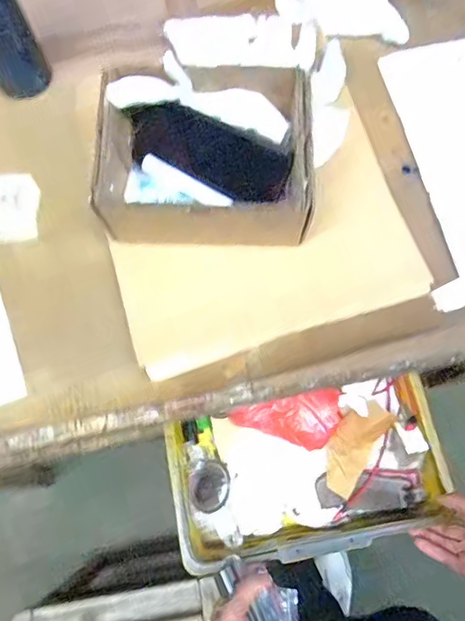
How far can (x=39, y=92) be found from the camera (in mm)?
614

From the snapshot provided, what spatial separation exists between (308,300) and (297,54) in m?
0.282

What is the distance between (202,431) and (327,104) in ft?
1.484

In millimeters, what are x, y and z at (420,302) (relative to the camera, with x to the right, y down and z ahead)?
(200, -8, 521)

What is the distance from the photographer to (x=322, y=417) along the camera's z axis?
59.7cm

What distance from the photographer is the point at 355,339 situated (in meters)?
0.531

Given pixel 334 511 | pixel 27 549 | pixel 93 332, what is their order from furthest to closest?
pixel 27 549 → pixel 334 511 → pixel 93 332

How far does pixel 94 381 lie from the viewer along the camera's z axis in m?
0.516

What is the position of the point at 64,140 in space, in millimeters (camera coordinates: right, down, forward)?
(-205, -207, 600)

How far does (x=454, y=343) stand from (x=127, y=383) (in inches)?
13.78

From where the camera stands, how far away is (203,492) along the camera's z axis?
670 mm

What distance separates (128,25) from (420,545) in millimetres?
738

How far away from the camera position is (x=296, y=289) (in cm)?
61.7

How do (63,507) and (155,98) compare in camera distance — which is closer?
(155,98)

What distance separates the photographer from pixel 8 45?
552mm

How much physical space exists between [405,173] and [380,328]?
0.191 metres

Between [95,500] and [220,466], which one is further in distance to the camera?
[95,500]

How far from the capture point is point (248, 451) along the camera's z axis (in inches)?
27.17

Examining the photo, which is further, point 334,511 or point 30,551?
point 30,551

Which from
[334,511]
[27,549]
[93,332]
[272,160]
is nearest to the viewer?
[272,160]

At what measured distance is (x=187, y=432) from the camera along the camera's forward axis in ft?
2.262

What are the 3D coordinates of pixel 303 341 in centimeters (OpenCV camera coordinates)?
(7.5, 3.3, 52.3)

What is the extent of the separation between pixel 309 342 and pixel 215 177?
0.201 m
